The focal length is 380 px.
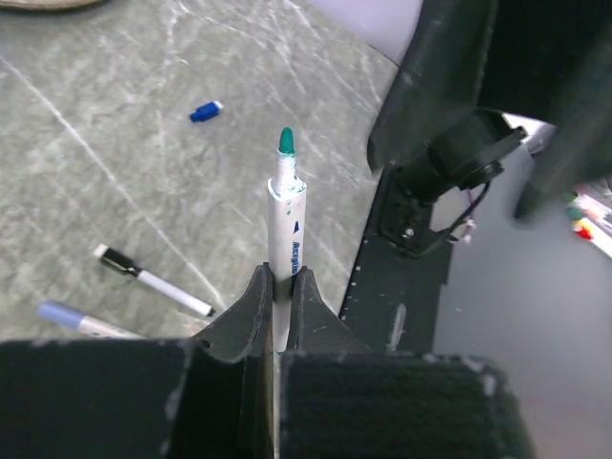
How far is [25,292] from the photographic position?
0.922 feet

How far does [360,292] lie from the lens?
1.341ft

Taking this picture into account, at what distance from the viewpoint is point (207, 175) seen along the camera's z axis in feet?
1.272

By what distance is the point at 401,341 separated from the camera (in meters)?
0.403

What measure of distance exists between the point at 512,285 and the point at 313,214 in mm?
311

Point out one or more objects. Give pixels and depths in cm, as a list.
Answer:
- teal-tipped pen [285,205]: 11.4 cm
- black-tipped pen [154,279]: 31.6 cm
- blue-tipped pen [81,320]: 28.2 cm
- blue cap [206,112]: 40.7 cm

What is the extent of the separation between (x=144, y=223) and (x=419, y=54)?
11.55 inches

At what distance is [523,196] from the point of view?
90mm

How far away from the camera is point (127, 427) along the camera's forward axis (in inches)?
1.16

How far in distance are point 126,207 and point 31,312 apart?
0.111 metres

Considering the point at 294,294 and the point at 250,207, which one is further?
the point at 250,207

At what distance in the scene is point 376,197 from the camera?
477mm

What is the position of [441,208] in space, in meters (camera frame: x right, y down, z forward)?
(0.190, -0.032, 0.519)

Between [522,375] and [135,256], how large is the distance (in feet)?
1.533

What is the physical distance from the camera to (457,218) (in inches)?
20.60

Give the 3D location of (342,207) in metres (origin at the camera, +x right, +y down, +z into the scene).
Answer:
(0.046, -0.030, 0.450)

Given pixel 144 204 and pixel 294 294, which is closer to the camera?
pixel 294 294

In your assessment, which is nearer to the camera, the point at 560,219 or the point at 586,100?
the point at 586,100
